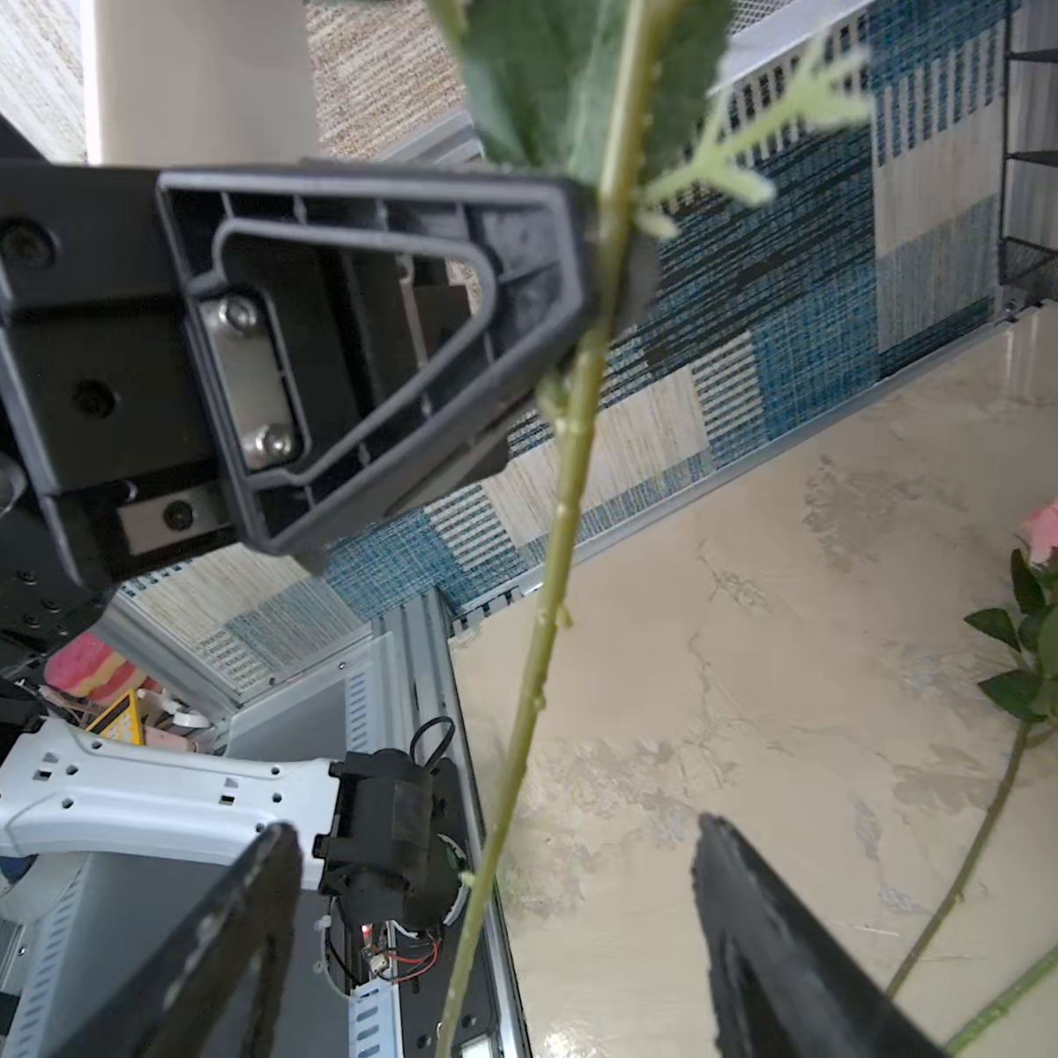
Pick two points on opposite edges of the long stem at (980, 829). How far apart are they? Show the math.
True span ≈ 17.8 cm
Opposite edges: (902, 985), (1033, 724)
Span in the image = √((1033 - 902)² + (985 - 724)²) = 292 px
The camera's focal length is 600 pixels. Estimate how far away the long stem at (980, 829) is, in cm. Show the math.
Depth = focal length × true span / span in the image = 600 × 17.8 / 292 = 36.6 cm
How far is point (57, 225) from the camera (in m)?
0.103
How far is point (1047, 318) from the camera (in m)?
0.601
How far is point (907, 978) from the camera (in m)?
0.337
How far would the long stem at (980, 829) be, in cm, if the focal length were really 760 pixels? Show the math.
Depth = focal length × true span / span in the image = 760 × 17.8 / 292 = 46.3 cm
